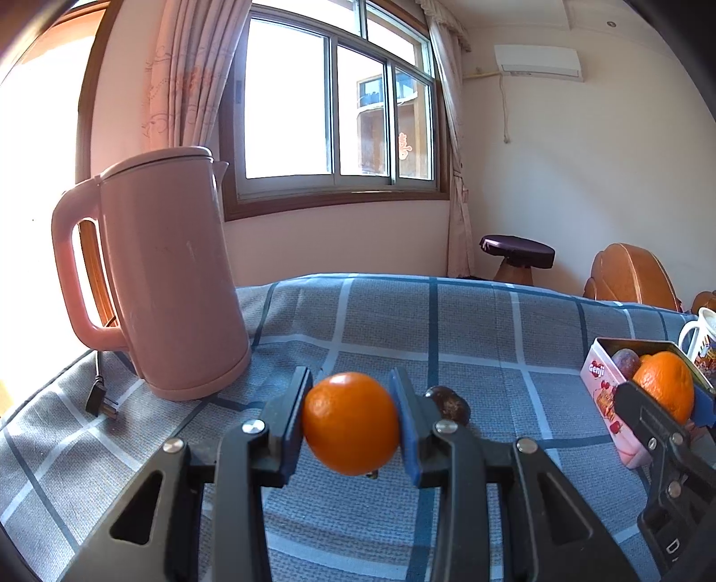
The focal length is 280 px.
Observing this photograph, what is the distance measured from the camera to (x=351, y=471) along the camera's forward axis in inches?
3.38

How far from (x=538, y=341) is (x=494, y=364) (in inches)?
2.85

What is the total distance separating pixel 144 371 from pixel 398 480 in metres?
0.254

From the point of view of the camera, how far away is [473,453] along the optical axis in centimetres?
6.3

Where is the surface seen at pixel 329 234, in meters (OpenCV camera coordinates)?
(-0.100, -0.352, 1.310)

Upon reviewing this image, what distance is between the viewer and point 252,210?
977 millimetres

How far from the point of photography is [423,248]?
1985mm

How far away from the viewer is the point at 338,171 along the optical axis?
4.274 ft

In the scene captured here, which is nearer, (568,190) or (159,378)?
(159,378)

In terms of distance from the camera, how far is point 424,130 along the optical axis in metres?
1.821

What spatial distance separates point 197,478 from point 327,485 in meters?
0.118

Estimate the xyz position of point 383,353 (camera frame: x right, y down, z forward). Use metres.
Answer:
(0.035, 0.049, 0.282)

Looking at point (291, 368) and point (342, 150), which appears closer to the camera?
point (291, 368)

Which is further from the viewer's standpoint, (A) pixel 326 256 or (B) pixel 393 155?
(B) pixel 393 155

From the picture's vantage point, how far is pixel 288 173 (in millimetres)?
1150

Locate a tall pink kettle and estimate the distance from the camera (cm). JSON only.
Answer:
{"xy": [166, 278], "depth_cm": 19.2}

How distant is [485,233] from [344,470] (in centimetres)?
260.8

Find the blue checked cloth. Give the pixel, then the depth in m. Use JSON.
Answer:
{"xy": [448, 331], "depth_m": 0.287}

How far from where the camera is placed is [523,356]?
260 millimetres
